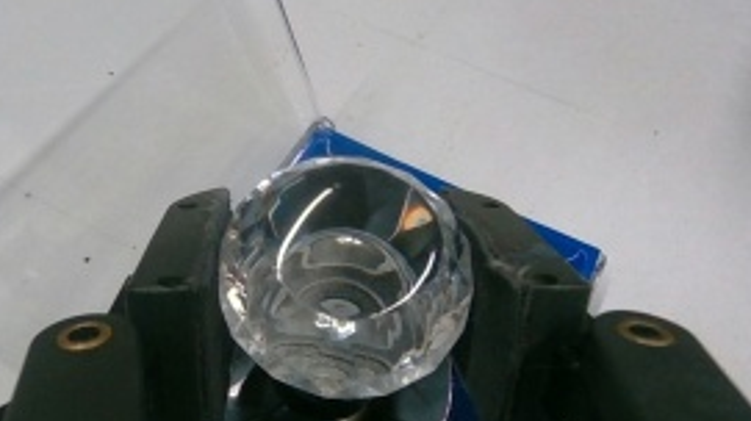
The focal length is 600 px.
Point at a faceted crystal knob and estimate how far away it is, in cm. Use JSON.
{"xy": [328, 339], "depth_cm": 8.8}
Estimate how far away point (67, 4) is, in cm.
21.8
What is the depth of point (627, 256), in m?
0.172
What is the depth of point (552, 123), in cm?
19.7
